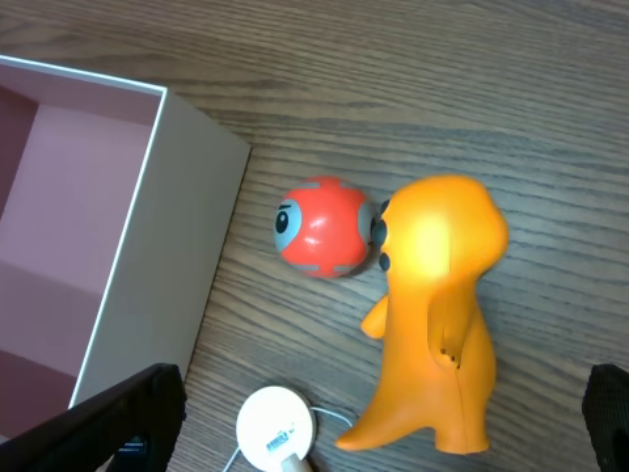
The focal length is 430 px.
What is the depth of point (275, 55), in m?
0.30
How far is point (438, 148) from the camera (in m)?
0.28
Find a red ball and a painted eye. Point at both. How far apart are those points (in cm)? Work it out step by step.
Red ball: pixel (324, 214), depth ≈ 22.6 cm
Painted eye: pixel (290, 215), depth ≈ 22.8 cm
Offset in the image plane ≈ 1.9 cm
Depth offset = 22.8 - 22.6 = 0.2 cm
Total distance = √(offset in the image plane² + depth offset²) = √(1.9² + 0.2²) = 1.9 cm
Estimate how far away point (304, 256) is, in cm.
23.1
